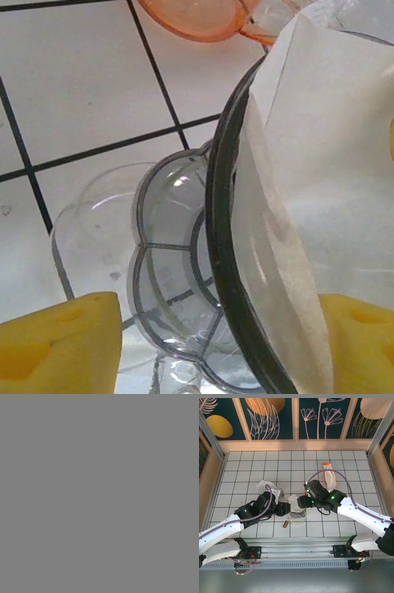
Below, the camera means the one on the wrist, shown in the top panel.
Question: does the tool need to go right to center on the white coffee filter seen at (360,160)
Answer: Yes

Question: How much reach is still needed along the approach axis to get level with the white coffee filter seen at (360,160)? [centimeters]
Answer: 5 centimetres

